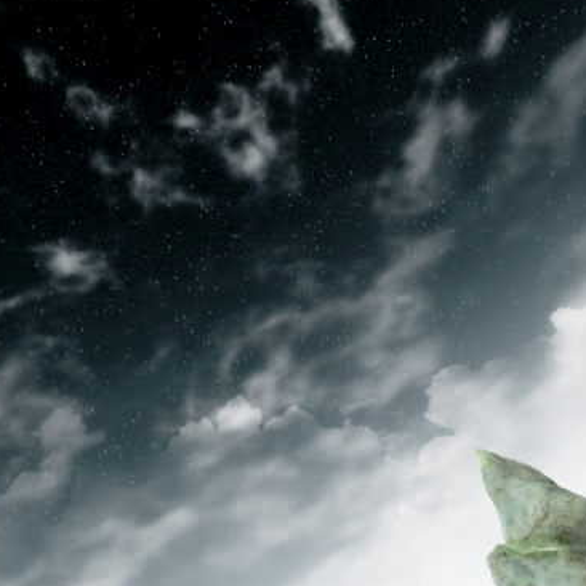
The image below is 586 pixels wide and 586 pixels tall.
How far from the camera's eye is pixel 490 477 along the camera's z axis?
40.0 meters

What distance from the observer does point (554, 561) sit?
3332 cm

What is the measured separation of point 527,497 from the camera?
37183 mm

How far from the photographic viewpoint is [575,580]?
32.1 m

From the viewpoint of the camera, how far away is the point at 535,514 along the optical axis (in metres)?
36.0

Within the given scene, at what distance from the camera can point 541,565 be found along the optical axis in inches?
1323
